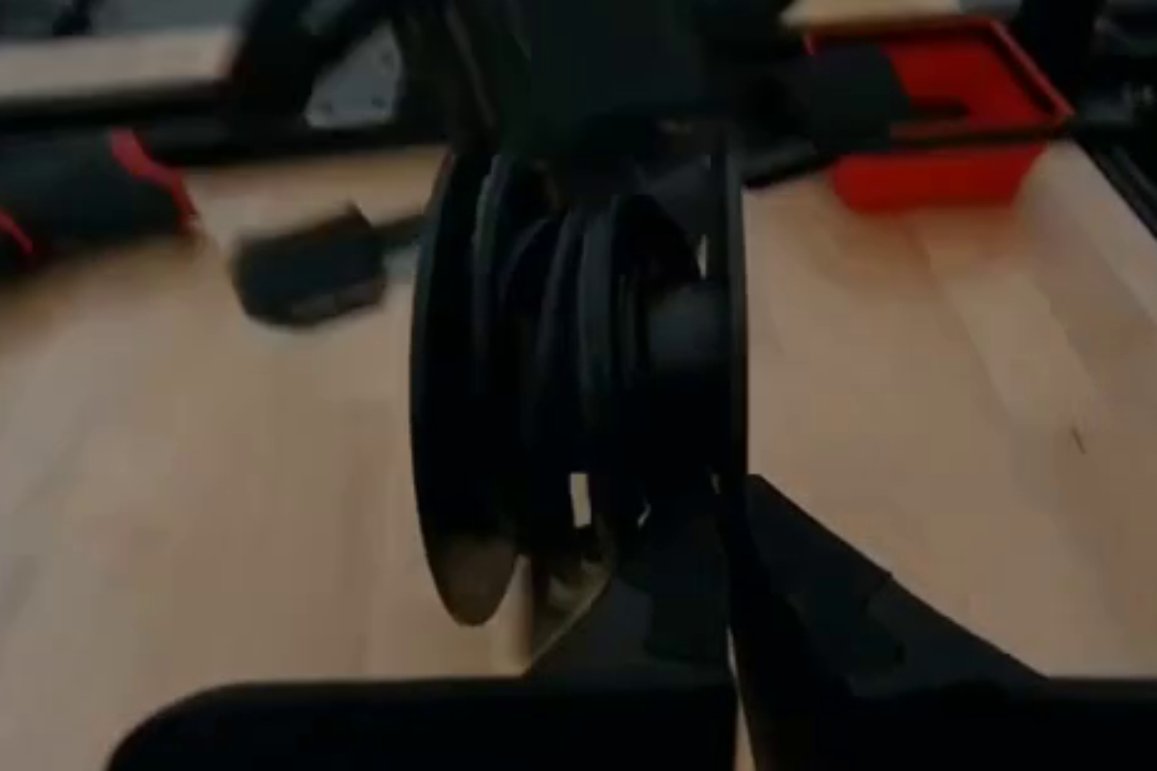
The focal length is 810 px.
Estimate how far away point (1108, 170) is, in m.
0.444
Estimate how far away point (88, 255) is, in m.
0.428
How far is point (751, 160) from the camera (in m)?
0.240
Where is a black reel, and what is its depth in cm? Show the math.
Pixel: (582, 285)
Opposite edges: (413, 386), (744, 375)
Size in pixels = sqrt((744 - 413)**2 + (386 - 375)**2) = 331 px
True size ~ 4.4 cm
Depth = focal length * true size / size in pixels = 810 * 4.4 / 331 = 10.8 cm
